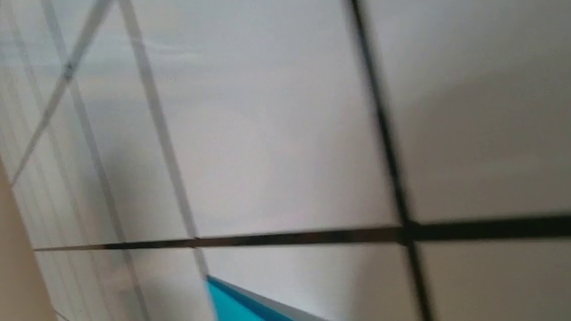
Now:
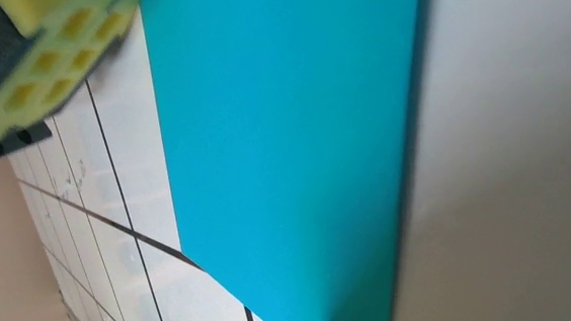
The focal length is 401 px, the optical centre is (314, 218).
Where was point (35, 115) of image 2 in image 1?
out of view
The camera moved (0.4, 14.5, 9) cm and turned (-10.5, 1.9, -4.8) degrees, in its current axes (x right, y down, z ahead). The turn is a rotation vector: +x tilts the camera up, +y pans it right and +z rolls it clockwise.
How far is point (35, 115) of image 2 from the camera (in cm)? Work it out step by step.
Match in image 1: out of view, so can't triangulate
Depth ≈ 11.2 cm
